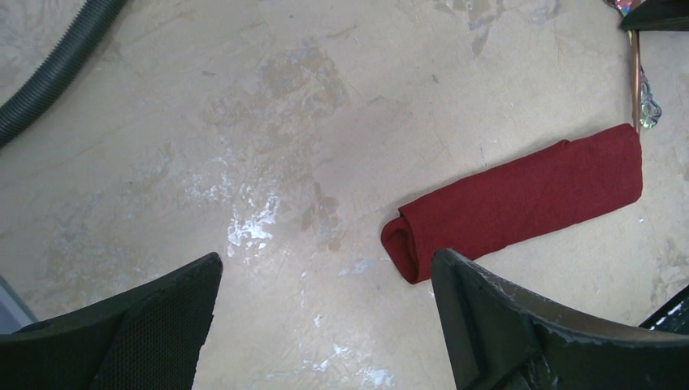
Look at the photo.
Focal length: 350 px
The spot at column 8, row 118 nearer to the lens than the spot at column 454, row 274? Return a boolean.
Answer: False
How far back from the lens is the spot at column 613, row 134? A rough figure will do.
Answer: The depth is 360 mm.
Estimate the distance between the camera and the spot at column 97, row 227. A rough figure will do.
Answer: Maybe 349 mm.
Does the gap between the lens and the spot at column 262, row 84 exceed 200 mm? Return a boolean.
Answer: True
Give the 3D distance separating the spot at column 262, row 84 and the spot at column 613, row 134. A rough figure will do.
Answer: Around 370 mm, point to point.
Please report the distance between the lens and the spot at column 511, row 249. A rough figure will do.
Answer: 386 mm from the camera.
